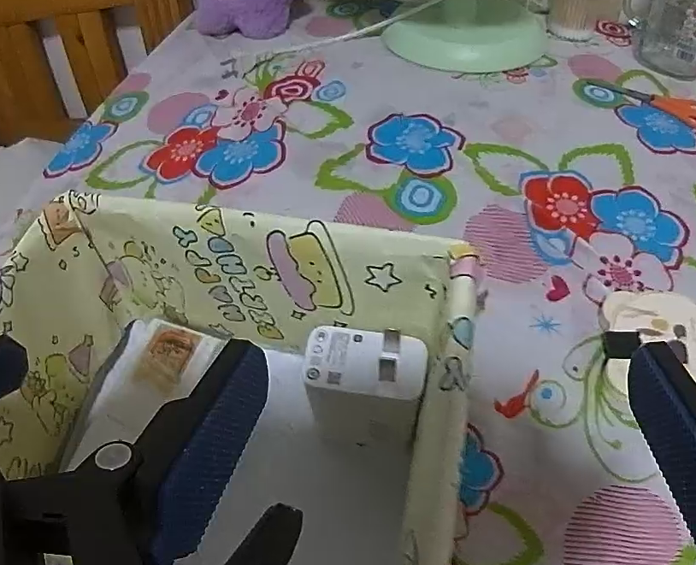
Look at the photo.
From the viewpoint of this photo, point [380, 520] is twenty-one centimetres away.
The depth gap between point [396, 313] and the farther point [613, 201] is eleven centimetres.
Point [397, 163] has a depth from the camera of thirty-seven centimetres.
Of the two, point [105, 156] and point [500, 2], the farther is point [500, 2].
